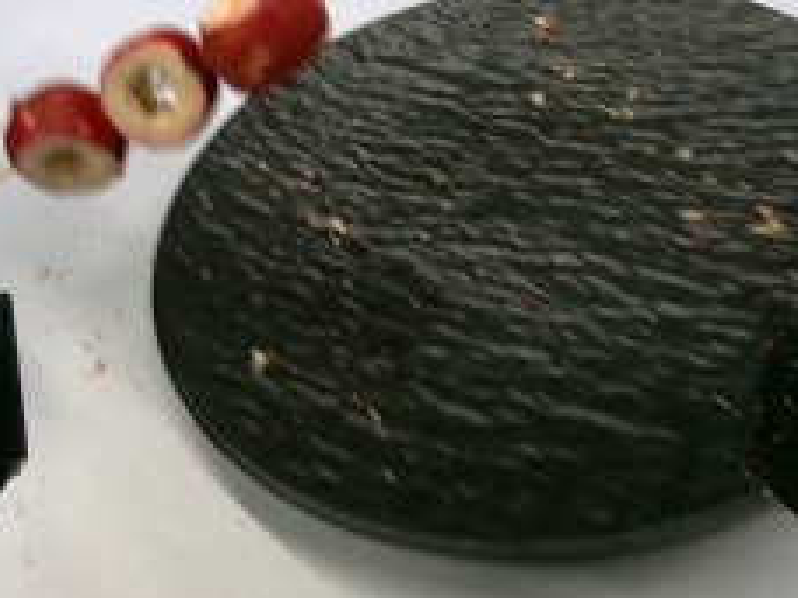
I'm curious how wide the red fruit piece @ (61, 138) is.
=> 27 mm
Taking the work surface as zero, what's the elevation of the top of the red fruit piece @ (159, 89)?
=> 94 mm
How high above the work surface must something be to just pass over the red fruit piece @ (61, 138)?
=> 85 mm
